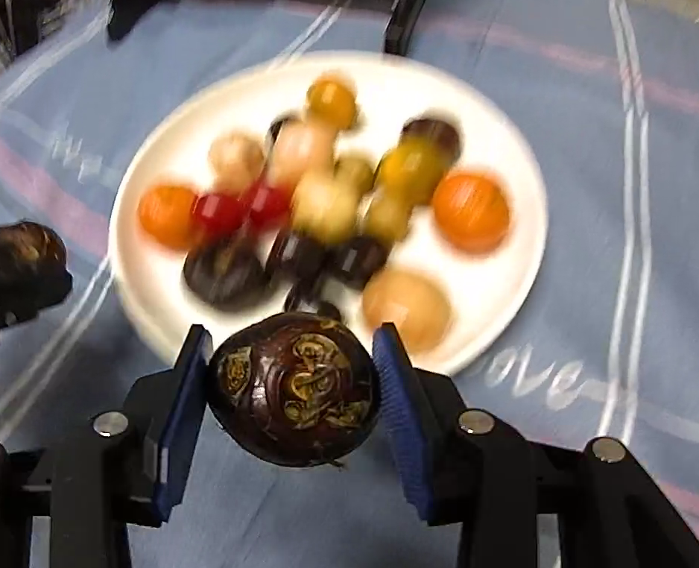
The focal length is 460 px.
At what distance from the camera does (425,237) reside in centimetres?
26.5

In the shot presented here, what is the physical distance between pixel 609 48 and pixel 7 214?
559 mm

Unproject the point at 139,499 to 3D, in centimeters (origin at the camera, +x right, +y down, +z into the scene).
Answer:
(-3.2, 3.6, 6.2)

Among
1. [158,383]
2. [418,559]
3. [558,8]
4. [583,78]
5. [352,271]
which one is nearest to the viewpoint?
[158,383]

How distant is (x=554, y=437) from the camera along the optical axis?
20.3cm

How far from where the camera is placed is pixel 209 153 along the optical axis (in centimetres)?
27.8

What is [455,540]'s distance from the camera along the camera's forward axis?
0.605 ft

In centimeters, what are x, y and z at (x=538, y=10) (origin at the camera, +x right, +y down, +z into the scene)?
(20.4, -26.9, 38.1)

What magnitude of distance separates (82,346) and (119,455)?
0.22 m

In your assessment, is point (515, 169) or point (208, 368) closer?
point (208, 368)

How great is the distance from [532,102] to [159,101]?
313 mm

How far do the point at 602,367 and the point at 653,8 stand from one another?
0.46 m

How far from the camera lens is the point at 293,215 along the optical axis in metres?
0.25

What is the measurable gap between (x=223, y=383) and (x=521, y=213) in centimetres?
20.0

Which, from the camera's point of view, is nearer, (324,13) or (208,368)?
(208,368)

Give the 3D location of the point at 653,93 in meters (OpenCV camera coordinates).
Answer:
(0.269, -0.149, 0.306)

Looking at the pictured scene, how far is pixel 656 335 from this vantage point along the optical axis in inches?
8.56

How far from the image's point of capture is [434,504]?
6.9 cm

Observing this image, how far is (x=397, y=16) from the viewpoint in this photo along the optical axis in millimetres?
349

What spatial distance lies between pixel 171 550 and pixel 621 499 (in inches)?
8.02

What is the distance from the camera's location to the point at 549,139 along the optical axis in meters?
0.29

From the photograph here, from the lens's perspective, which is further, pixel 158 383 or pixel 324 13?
pixel 324 13

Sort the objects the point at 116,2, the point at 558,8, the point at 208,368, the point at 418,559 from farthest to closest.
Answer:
the point at 116,2 → the point at 558,8 → the point at 418,559 → the point at 208,368
